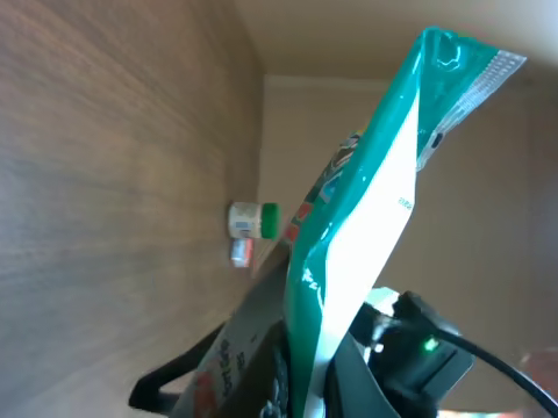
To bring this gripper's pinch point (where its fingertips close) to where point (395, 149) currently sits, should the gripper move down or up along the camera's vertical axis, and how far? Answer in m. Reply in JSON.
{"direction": "up", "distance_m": 0.048}

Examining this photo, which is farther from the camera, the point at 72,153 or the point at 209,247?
the point at 209,247

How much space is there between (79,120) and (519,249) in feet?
2.965

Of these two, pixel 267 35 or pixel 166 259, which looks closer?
pixel 166 259

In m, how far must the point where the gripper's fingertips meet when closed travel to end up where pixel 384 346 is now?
0.205

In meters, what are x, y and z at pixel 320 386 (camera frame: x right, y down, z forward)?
(0.009, 0.039, 0.083)

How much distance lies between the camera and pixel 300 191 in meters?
0.895

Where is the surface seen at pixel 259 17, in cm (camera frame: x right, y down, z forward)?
(-3.2, -33.7, 66.7)

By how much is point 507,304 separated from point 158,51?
0.873 meters

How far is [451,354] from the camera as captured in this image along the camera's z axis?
0.268 m

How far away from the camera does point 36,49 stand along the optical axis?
0.232 meters

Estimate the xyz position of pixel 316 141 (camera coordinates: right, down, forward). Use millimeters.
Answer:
(91, -161, 892)

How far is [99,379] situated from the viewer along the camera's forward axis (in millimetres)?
310

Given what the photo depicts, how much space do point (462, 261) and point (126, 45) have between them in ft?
2.623

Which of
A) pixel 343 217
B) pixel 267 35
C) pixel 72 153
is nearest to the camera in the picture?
pixel 343 217

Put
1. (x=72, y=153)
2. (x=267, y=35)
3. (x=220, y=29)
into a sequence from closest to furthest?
(x=72, y=153), (x=220, y=29), (x=267, y=35)

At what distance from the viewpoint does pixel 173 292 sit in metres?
0.448

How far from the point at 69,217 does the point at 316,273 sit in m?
0.241

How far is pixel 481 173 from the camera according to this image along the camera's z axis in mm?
840

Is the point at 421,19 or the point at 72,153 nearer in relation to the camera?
the point at 72,153

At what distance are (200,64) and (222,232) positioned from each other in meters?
0.268

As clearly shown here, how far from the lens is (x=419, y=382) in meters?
0.272

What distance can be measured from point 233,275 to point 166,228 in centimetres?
31.2

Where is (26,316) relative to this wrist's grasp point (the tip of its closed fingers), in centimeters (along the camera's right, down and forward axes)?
(-15.6, 3.0, 14.0)

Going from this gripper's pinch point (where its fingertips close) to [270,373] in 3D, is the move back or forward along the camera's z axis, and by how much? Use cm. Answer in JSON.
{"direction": "back", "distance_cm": 2.4}

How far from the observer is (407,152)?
89 millimetres

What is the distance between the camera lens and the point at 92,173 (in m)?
0.290
